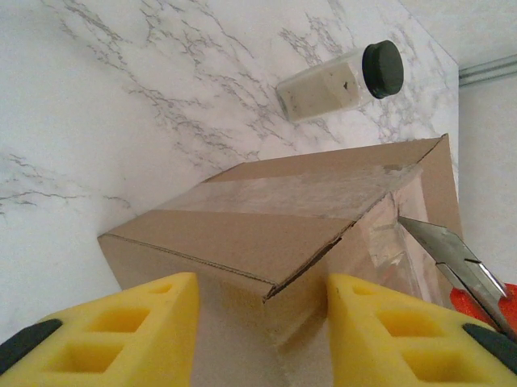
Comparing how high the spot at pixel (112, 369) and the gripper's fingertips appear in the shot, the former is lower.
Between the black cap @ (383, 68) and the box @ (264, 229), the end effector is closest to the box.
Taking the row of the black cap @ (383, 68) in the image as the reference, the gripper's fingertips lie below it.
